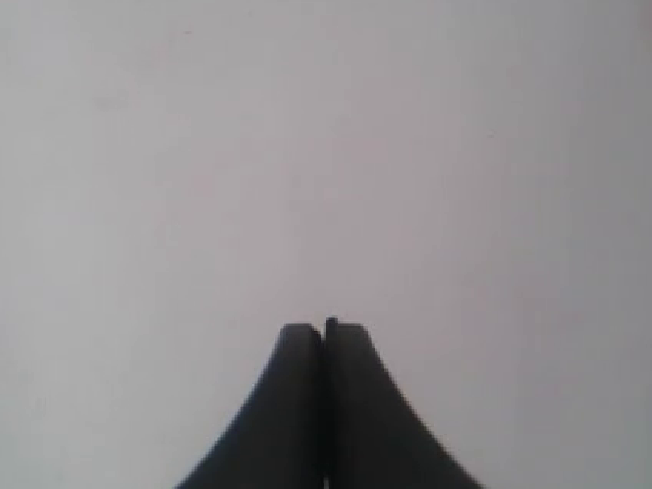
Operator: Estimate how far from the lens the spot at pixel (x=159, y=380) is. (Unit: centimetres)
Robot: 26.2 centimetres
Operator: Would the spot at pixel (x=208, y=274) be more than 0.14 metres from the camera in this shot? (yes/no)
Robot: yes
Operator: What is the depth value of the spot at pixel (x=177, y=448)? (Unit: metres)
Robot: 0.268 metres
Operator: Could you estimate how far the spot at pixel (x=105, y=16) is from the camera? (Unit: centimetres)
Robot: 23.5 centimetres
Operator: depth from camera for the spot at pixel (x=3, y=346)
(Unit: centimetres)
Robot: 25.8 centimetres
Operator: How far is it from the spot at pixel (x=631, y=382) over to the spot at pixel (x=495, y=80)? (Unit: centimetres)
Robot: 11.4 centimetres
